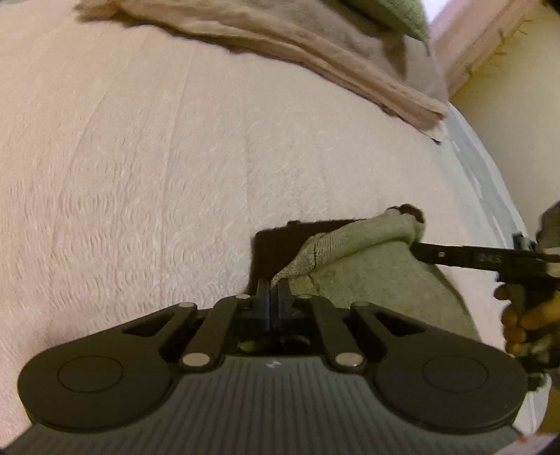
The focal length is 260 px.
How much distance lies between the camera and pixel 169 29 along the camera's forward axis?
10.81 inches

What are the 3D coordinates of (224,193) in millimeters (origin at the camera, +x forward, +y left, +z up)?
(182, 37, 22)

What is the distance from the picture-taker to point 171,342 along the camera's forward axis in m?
0.07

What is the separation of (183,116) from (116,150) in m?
0.07

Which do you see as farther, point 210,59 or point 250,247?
point 210,59

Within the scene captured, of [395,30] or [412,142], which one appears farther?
[412,142]

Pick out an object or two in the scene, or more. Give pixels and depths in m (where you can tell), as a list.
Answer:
- green pillow (391, 13)
- pale pink bedspread (157, 168): 0.165 m
- cream wall (525, 122)
- olive-green garment (381, 276)

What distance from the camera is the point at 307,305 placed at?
0.10 metres

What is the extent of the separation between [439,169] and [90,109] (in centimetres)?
54.2

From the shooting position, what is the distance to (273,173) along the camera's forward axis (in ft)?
0.70

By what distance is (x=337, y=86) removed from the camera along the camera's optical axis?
39.1cm

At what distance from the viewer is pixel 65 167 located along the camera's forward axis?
13.0 centimetres

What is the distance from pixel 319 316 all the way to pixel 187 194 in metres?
0.12

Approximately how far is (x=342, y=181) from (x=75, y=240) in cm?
23.4

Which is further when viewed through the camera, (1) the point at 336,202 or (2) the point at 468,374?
(1) the point at 336,202

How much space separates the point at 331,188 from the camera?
23.9cm

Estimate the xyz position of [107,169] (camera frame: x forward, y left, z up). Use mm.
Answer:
(146, 114, 38)

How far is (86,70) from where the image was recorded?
17.6 centimetres
